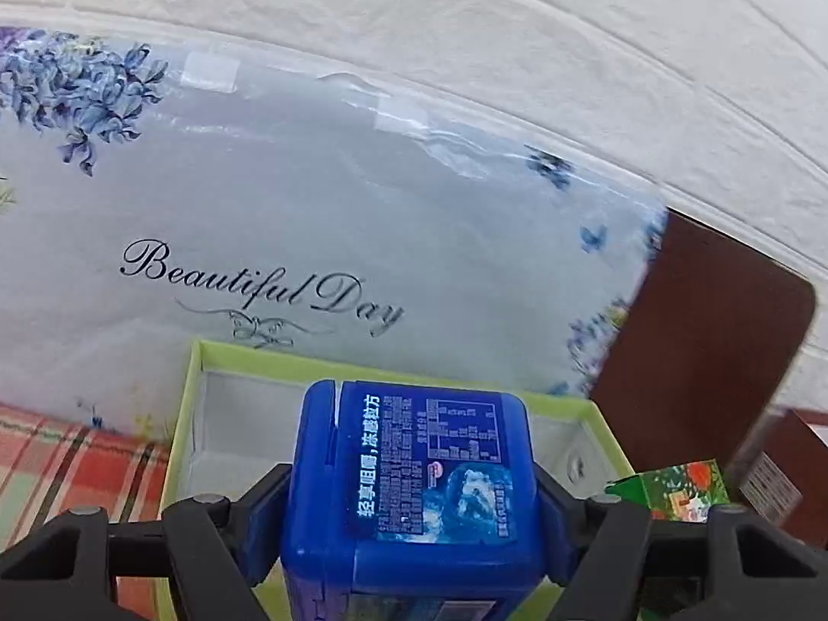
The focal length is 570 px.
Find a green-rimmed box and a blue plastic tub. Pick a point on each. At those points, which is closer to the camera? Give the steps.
Green-rimmed box: pixel (239, 416), depth ≈ 35.1 cm
Blue plastic tub: pixel (412, 526), depth ≈ 11.6 cm
Depths: 11.6 < 35.1
Closer: blue plastic tub
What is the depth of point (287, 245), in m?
0.316
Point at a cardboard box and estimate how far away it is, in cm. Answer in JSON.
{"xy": [826, 478], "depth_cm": 41.2}
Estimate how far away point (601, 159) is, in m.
0.341
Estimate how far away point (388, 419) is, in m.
0.135
